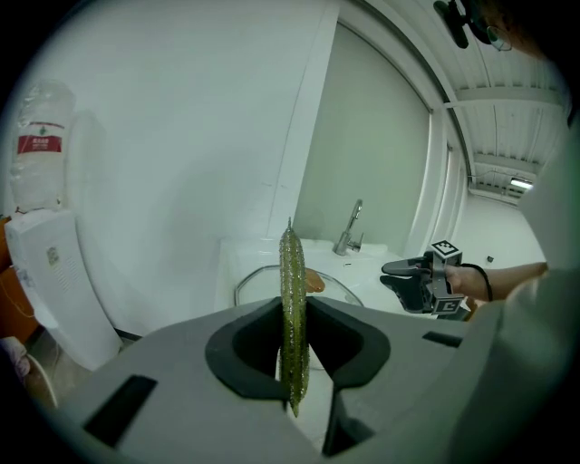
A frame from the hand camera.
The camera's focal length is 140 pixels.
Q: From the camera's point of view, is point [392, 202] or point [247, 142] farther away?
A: Point [392, 202] is the farther one.
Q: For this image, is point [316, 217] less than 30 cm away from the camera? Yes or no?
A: No.
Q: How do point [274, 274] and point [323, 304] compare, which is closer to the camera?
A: Point [323, 304].
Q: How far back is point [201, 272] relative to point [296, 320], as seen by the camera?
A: 37.6 cm behind.
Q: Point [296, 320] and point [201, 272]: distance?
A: approx 52.3 cm
